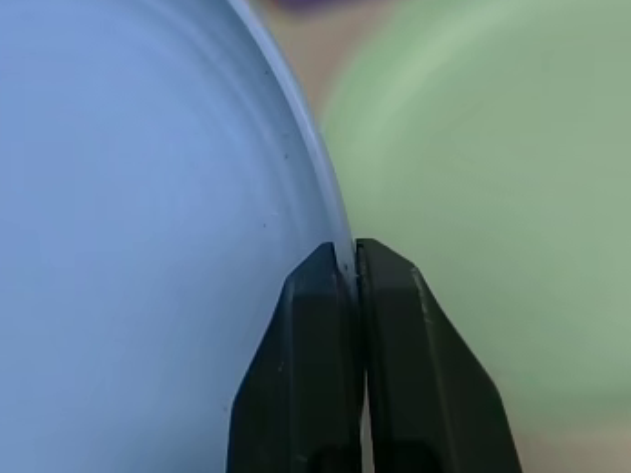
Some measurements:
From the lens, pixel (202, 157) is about 0.143 m away.
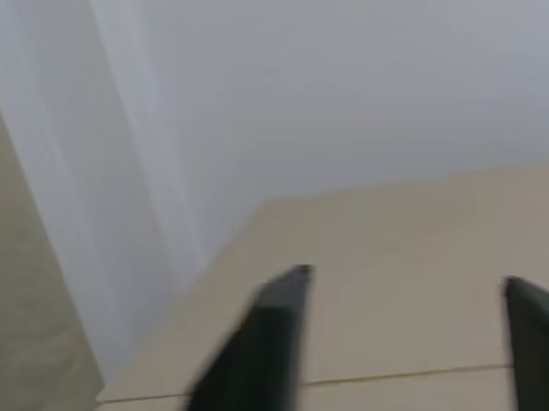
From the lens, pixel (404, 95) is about 0.885 m away.
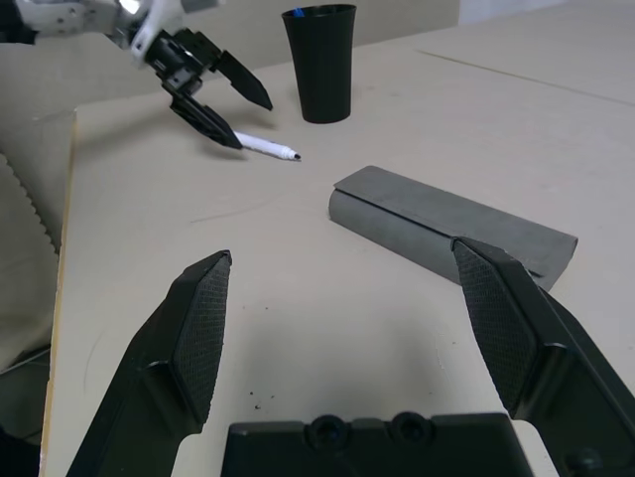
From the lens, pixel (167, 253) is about 0.277 m away.
